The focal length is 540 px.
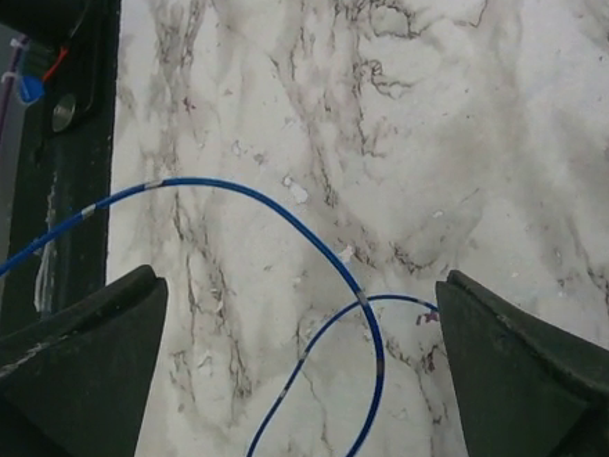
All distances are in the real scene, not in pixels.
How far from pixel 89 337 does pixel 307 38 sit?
218 millimetres

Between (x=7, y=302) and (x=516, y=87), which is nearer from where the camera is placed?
(x=516, y=87)

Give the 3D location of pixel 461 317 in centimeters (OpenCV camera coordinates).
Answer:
(3.4, 1.9, 11.8)

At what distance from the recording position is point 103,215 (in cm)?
35.8

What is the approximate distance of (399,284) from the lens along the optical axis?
0.21 m

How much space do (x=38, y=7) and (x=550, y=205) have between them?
0.38m

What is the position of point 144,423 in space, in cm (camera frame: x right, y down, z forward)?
(-2.9, 3.6, 10.1)

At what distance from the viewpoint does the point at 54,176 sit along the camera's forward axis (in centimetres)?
40.4

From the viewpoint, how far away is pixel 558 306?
0.576 feet

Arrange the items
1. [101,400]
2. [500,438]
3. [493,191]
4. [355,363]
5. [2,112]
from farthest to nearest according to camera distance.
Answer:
[2,112]
[355,363]
[493,191]
[101,400]
[500,438]

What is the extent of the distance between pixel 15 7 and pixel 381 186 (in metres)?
0.31

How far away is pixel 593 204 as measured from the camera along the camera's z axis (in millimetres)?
176

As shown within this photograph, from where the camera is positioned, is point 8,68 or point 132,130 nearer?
point 132,130

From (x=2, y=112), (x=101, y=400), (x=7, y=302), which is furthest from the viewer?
(x=2, y=112)

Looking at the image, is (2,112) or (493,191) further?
(2,112)

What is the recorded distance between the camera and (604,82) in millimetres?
181

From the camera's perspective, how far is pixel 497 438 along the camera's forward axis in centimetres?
6.3

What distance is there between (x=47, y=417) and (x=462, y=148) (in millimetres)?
178

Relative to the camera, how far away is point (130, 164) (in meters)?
0.35

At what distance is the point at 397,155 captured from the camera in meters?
0.23

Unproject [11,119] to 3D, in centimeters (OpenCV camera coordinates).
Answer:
(-25.9, -9.6, 48.1)

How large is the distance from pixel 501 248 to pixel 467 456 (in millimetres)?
127
